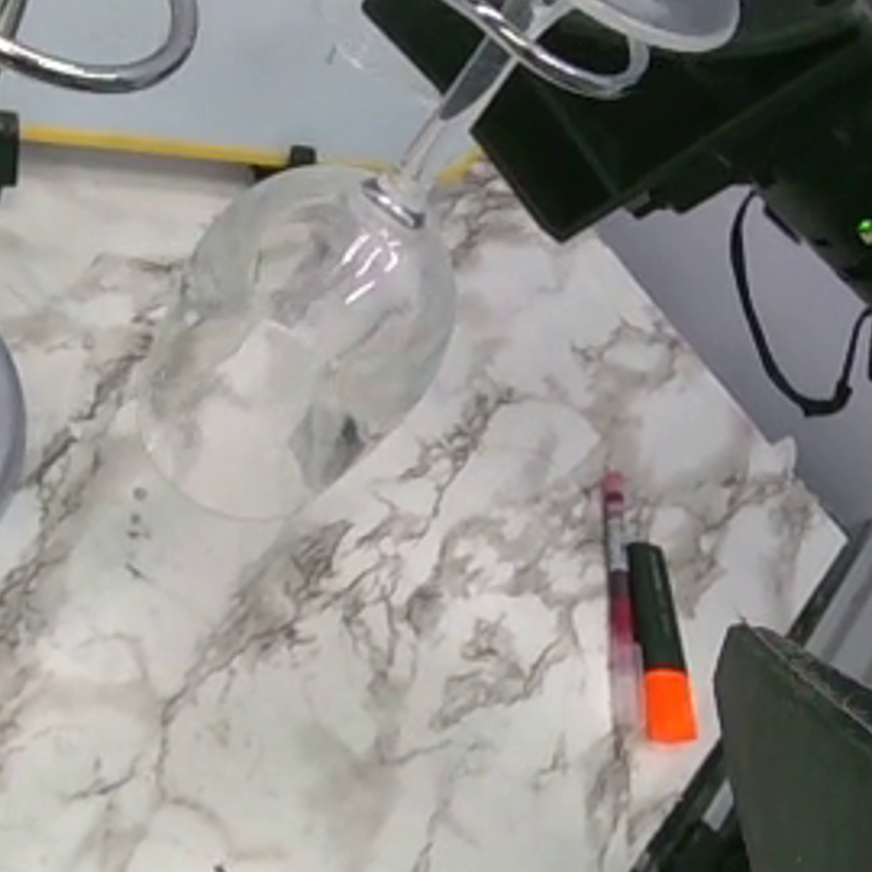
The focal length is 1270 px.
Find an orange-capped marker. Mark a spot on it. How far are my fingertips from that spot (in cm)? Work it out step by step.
Where the fingertips would meet: pixel (340, 657), depth ≈ 14.9 cm
Orange-capped marker: pixel (663, 673), depth ≈ 63.1 cm
Forward = object depth - fingertip depth = 63.1 - 14.9 = 48.2 cm
Right of the fingertips ≈ 13.9 cm
Down from the fingertips ≈ 6.9 cm
Distance = √(forward² + right² + down²) = √(48.2² + 13.9² + 6.9²) = 50.6 cm
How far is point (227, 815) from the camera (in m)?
0.492
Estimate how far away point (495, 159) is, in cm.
33.3
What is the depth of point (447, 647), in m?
0.583
